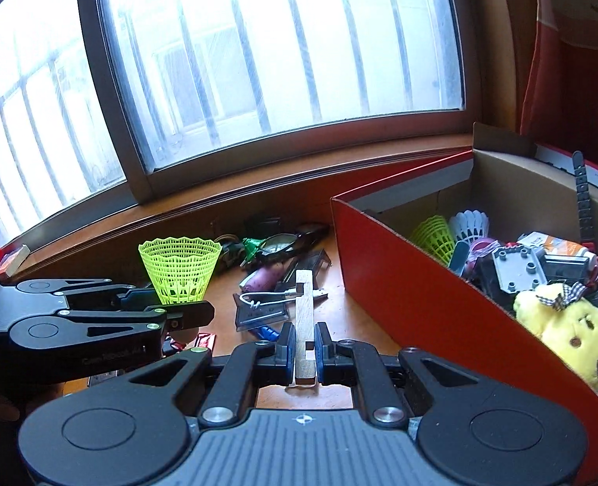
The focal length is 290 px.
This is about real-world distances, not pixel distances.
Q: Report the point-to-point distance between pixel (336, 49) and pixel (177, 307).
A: 62.0 cm
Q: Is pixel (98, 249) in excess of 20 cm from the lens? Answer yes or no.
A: yes
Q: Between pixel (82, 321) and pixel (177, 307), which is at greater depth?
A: pixel (177, 307)
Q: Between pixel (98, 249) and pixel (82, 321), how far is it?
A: 39.4 cm
